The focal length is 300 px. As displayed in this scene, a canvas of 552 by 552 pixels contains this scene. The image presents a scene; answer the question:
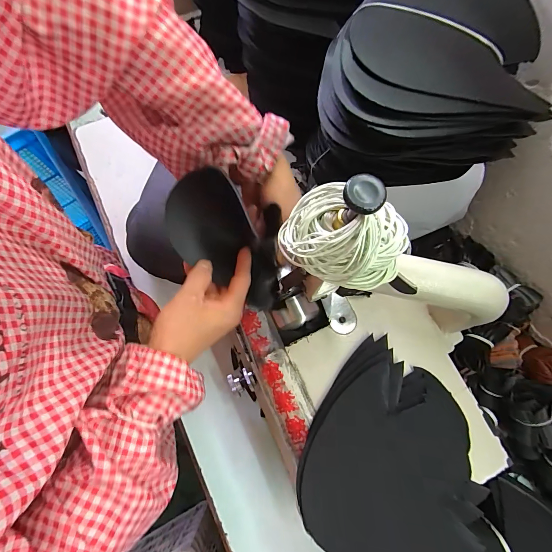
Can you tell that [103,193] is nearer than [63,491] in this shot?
No

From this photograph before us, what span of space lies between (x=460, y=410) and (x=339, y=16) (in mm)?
506

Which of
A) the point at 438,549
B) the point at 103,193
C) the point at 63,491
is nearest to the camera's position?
the point at 63,491

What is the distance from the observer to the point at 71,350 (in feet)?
0.845

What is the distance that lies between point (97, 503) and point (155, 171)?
41.0 cm

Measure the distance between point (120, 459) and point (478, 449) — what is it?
0.361 meters

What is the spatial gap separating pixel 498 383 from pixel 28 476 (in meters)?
0.532

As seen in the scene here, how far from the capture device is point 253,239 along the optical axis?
334mm

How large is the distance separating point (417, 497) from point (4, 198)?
0.455m

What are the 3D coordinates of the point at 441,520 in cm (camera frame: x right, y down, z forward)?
(16.9, 24.9, 31.1)

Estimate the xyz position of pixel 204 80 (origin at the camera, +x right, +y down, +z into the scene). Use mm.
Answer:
(-62, -168, 262)

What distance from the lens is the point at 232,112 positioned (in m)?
0.285

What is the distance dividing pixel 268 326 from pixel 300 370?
0.206ft

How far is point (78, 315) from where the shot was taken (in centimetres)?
26.7

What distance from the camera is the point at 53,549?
21.6 cm

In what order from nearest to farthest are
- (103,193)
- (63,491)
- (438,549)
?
(63,491), (438,549), (103,193)

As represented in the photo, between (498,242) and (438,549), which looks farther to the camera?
(498,242)

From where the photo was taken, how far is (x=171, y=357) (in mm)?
268

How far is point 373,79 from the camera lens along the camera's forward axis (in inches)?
10.41

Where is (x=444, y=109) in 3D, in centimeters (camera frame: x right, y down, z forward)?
(14.1, -14.0, 25.6)

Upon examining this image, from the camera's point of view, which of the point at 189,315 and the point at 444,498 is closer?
the point at 189,315

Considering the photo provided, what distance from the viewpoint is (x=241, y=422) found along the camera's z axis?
0.469 meters

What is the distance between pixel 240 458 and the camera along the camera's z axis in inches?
18.03
